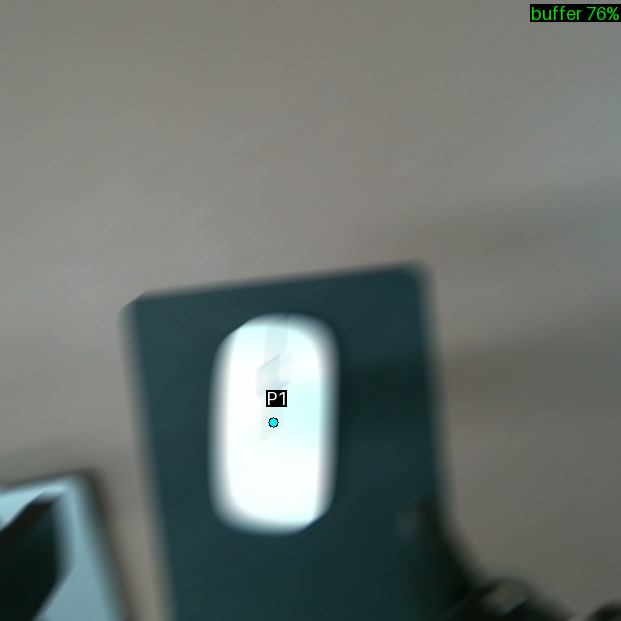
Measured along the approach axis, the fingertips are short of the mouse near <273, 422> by 131mm.
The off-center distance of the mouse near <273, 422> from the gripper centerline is 12mm right.
